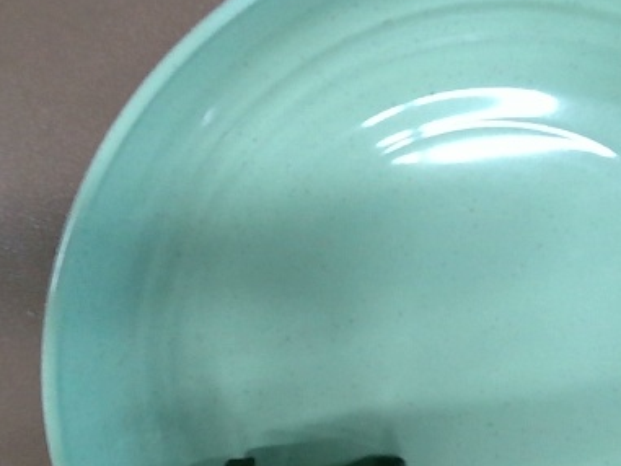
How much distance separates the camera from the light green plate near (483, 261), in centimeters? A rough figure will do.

It's 15 cm away.

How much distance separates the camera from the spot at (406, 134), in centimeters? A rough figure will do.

It's 14 cm away.

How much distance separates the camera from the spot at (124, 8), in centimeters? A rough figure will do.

It's 15 cm away.

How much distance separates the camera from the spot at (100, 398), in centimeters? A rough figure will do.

It's 15 cm away.

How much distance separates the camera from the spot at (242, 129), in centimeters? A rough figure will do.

It's 14 cm away.

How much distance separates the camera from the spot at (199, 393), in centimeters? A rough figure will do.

It's 16 cm away.

